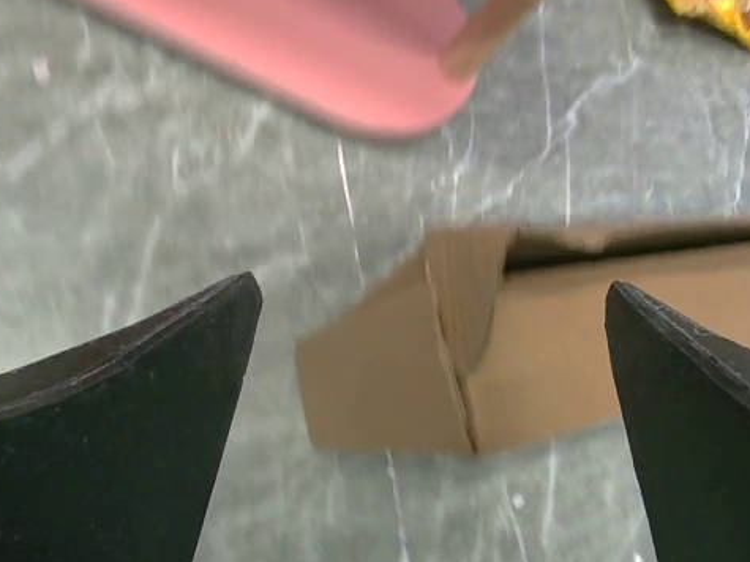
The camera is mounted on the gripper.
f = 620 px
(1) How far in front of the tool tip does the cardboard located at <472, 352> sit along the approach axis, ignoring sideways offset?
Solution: Roughly 0.6 inches ahead of the tips.
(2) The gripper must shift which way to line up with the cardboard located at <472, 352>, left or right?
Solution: Right.
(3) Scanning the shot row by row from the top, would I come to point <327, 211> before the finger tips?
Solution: Yes.
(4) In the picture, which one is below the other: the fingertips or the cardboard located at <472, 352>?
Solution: In the picture, the cardboard located at <472, 352> is below the fingertips.
